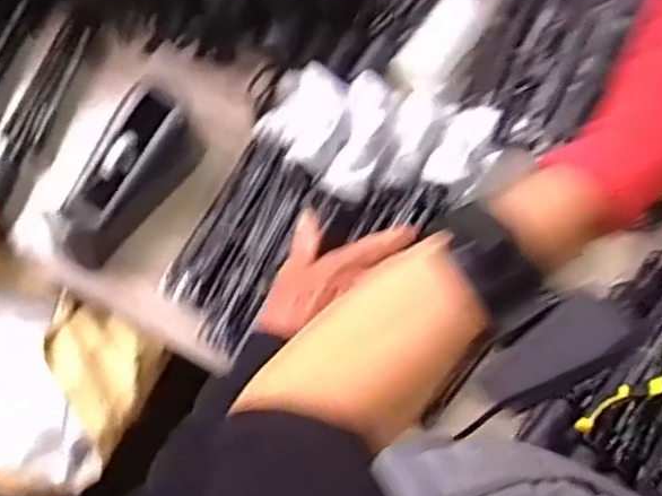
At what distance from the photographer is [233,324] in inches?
28.90

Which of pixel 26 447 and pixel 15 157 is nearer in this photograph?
pixel 26 447

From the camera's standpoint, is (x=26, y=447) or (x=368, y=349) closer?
(x=368, y=349)

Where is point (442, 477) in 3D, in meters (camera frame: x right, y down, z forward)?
(0.072, 0.149, 0.474)

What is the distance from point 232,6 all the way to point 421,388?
565 millimetres

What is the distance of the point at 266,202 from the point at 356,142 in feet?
0.354

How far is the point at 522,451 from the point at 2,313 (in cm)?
55.4

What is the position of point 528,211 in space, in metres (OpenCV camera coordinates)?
(0.084, -0.015, 0.323)

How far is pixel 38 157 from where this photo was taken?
31.55 inches

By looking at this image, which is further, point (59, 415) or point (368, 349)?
point (59, 415)

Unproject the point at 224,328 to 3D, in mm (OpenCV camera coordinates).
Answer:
(-108, 81, 734)

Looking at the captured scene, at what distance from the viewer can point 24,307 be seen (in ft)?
2.516

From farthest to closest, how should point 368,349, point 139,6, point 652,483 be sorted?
point 139,6
point 652,483
point 368,349

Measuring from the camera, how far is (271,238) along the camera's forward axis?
729mm

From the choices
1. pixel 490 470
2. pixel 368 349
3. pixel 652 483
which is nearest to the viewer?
pixel 368 349

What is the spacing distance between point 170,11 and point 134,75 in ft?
0.308

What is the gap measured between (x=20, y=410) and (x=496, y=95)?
62.6 centimetres

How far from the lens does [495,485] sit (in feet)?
1.509

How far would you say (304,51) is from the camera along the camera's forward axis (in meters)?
0.853

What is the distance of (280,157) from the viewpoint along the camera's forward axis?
763 mm

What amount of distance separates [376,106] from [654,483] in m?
0.447

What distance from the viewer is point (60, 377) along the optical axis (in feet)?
2.291

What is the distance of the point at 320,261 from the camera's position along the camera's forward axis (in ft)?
2.117
